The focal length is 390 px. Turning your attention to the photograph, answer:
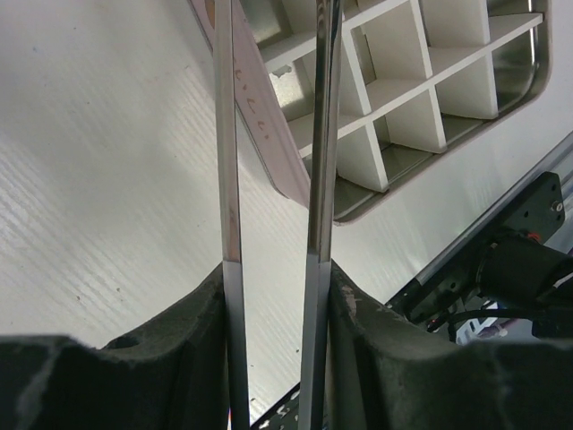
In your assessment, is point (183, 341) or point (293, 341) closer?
point (183, 341)

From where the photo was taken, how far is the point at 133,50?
7.35 inches

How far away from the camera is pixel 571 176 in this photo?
0.389 m

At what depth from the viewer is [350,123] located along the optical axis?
0.195 meters

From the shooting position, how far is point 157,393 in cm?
5.4

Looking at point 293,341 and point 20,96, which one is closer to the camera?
point 20,96

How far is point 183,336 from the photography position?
7.7 cm

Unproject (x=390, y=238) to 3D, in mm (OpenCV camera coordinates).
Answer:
(82, 19, 306)

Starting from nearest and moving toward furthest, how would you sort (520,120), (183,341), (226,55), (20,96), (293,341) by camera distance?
(183,341), (226,55), (20,96), (293,341), (520,120)

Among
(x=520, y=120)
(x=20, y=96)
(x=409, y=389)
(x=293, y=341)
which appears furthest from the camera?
(x=520, y=120)

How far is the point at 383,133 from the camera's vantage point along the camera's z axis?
0.261 meters

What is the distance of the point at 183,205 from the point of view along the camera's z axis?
0.222 metres

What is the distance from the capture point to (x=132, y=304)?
8.91 inches

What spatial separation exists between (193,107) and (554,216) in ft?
1.204

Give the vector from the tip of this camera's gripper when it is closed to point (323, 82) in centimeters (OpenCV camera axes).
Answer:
(1.3, -5.4, -4.5)

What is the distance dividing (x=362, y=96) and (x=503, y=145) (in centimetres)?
20.2

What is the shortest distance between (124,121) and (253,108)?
66mm

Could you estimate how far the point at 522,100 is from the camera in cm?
24.2

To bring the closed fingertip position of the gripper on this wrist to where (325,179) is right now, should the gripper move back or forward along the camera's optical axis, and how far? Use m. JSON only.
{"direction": "back", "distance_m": 0.043}

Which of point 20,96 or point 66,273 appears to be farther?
point 66,273

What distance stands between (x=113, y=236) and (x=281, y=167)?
99 millimetres

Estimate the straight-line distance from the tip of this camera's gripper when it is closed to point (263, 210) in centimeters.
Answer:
10.0

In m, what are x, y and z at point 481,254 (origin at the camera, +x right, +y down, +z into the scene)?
(0.173, 0.035, 0.344)

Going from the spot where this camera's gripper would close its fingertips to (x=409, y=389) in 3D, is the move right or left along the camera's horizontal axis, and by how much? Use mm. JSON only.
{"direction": "right", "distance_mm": 19}

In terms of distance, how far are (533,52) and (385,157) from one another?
0.360 ft

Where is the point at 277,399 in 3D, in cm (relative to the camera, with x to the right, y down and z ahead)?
(-0.7, 14.6, 30.5)

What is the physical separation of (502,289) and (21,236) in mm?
345
